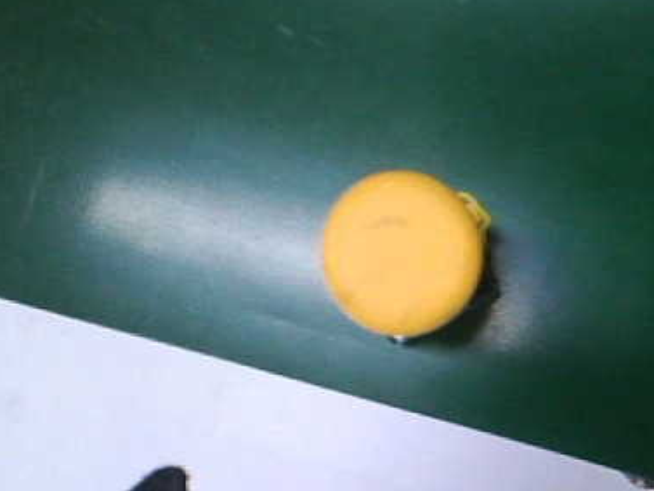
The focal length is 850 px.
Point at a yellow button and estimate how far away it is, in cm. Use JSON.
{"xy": [403, 235], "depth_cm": 20.2}
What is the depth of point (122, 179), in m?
0.280
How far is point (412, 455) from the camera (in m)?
0.336
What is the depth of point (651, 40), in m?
0.267
